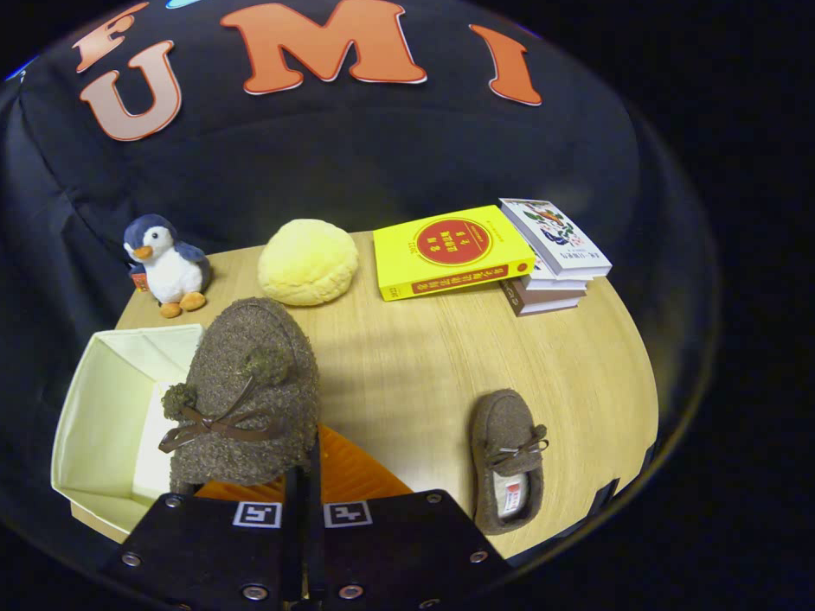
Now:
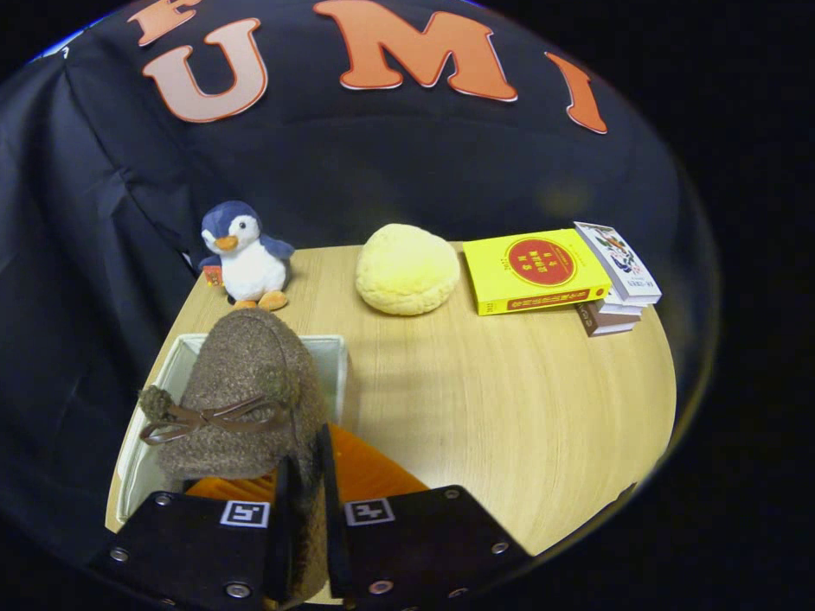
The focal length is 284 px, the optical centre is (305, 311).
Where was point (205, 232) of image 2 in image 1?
[126, 244]
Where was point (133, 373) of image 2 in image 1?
hidden
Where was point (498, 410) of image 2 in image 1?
[402, 394]
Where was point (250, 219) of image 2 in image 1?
[162, 230]
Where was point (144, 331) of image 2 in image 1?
hidden
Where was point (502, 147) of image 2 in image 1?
[412, 131]
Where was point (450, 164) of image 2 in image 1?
[358, 155]
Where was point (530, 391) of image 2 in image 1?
[441, 374]
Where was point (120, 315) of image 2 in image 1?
[76, 325]
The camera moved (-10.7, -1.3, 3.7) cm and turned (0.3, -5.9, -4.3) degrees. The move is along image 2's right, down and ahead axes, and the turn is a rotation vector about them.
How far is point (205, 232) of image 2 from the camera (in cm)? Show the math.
Match in image 1: (126, 244)
Lens distortion: too large to triangulate
Estimated depth: about 42.5 cm
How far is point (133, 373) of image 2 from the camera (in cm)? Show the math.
Match in image 1: hidden, so can't triangulate
Estimated depth: about 81.6 cm
